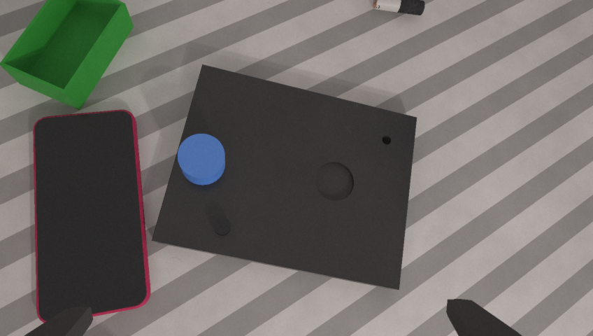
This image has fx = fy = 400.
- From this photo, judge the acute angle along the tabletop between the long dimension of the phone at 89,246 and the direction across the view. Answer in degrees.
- About 80 deg
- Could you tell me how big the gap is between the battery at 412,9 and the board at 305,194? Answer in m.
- About 0.11 m
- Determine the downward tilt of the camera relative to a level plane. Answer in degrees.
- About 72 deg
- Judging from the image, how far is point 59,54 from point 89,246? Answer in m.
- About 0.17 m
